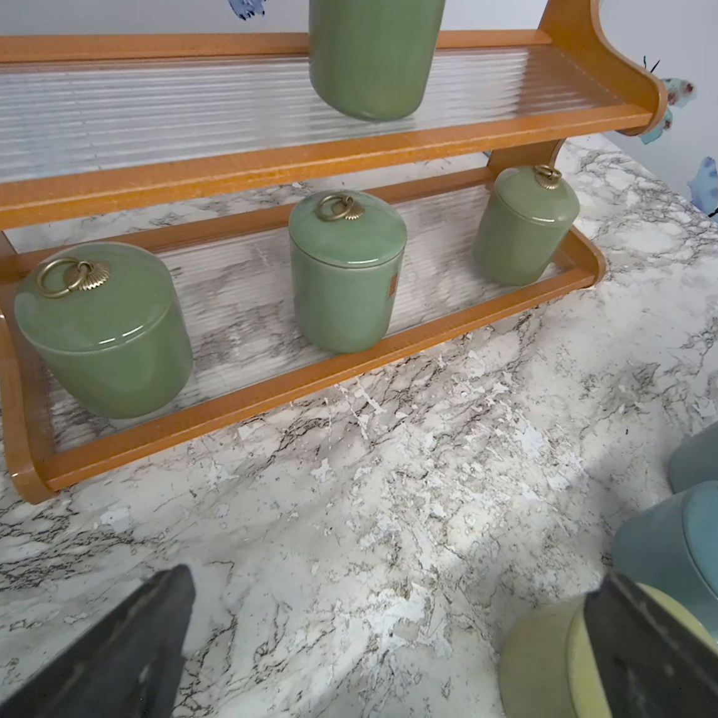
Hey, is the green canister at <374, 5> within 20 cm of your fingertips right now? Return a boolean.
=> false
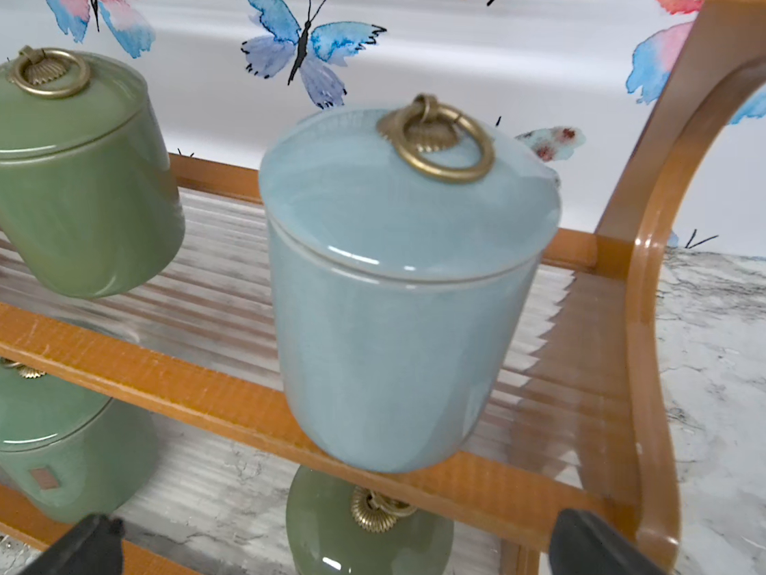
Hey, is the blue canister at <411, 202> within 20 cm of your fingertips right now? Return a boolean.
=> true
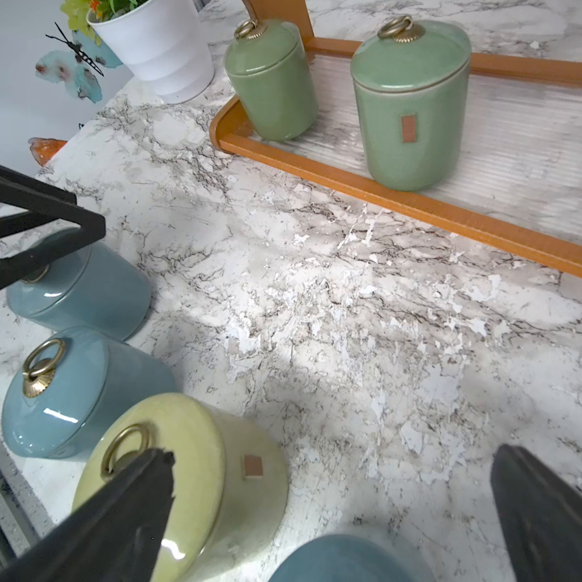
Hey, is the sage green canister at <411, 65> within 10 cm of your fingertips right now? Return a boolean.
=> false
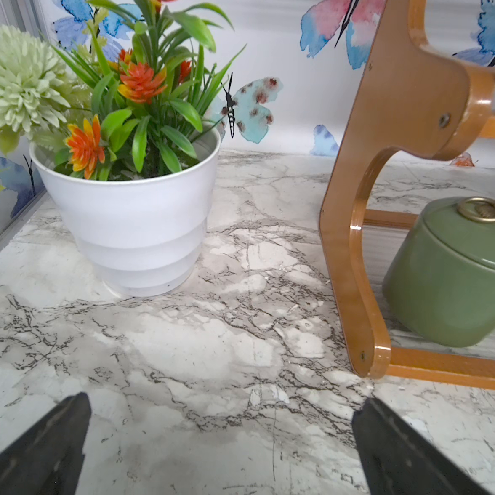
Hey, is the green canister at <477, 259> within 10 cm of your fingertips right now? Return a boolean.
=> false
